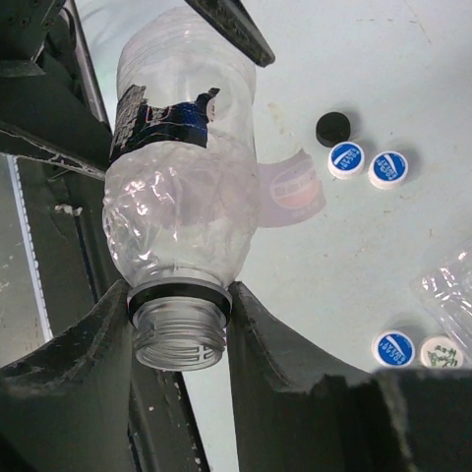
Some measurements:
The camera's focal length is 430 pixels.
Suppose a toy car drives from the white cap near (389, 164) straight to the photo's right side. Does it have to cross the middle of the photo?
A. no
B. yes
A
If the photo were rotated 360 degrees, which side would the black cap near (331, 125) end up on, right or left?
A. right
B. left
A
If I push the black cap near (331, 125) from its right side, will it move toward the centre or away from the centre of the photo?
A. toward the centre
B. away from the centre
A
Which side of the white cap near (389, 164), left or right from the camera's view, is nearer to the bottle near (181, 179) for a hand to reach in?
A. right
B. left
B
